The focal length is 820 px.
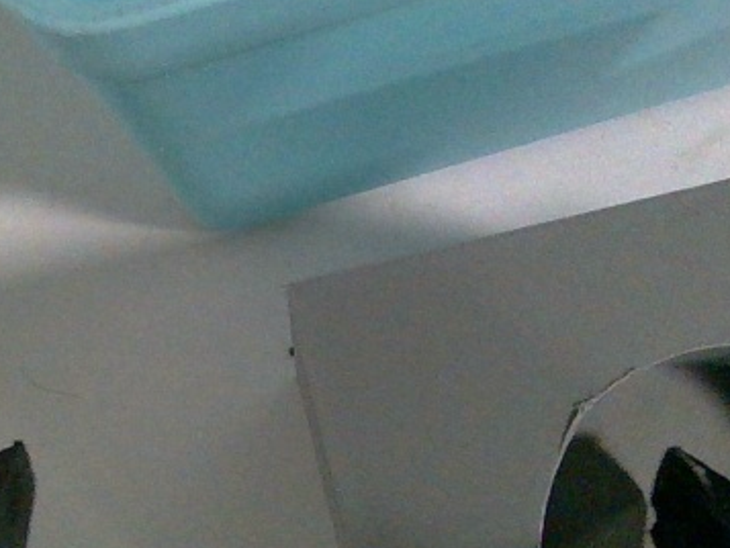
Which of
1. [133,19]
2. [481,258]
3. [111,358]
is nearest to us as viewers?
[133,19]

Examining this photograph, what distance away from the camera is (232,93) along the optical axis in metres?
0.108

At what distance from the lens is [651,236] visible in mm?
105

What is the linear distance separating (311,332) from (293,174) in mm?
62

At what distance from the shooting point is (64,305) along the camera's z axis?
177 millimetres

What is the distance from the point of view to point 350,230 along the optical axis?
0.610 ft

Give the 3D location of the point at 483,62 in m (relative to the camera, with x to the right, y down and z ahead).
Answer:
(0.018, -0.032, 0.128)

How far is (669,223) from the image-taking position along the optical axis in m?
0.105

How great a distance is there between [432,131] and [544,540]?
0.082 metres

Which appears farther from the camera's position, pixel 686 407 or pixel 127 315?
pixel 127 315

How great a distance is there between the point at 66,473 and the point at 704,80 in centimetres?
16.2

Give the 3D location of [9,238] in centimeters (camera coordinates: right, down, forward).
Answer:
(-8.2, -0.8, 18.0)

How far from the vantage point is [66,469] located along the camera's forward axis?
16.8 cm

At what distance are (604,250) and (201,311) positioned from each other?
100mm

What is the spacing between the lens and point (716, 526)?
0.305 feet

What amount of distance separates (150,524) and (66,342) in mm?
44

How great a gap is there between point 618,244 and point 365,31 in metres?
0.040

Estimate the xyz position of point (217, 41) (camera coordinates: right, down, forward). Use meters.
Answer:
(-0.017, -0.026, 0.092)

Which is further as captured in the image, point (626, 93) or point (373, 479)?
point (626, 93)

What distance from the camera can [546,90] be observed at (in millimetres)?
154

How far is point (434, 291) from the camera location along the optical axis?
10.1cm

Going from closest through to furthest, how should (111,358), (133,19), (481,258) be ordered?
(133,19), (481,258), (111,358)

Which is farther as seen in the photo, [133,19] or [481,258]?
[481,258]
